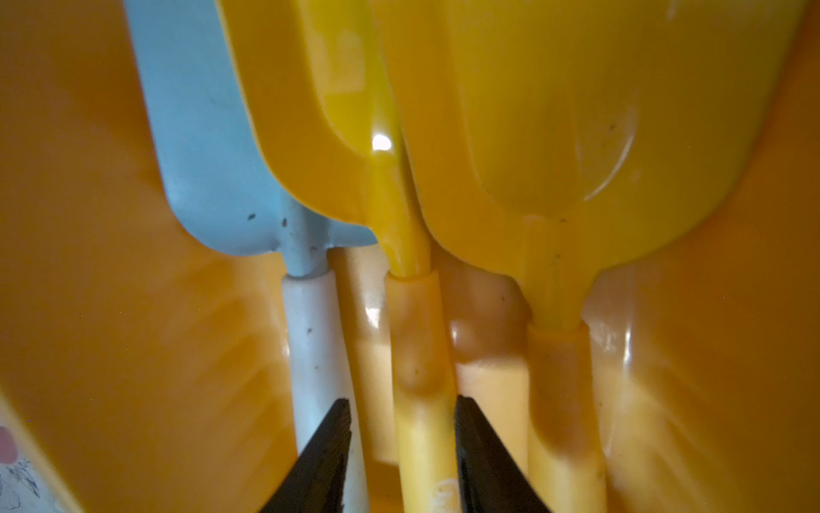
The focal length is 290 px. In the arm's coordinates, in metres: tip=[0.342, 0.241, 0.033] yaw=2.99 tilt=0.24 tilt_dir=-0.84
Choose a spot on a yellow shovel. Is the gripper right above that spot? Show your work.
Yellow shovel: at (582, 114)
Spot straight below the gripper: (405, 416)
Error right in the image ~ 0.042 m
Error up in the image ~ 0.085 m
Image right, in the arm's axes = (cos(yaw), sin(yaw)) = (cos(2.99), sin(2.99)) = (-0.989, 0.151)
Image up, in the arm's axes = (-sin(yaw), cos(yaw)) = (-0.151, -0.989)
Move = error right * image right + error up * image up = 0.042 * (-0.989, 0.151) + 0.085 * (-0.151, -0.989) = (-0.054, -0.078) m
Goal = tip + move = (0.342, 0.241) + (-0.054, -0.078) = (0.288, 0.163) m
Distance to move = sqrt((-0.054)**2 + (-0.078)**2) = 0.095 m
Lined up (within 0.02 m)? 0.095 >= 0.02, so no
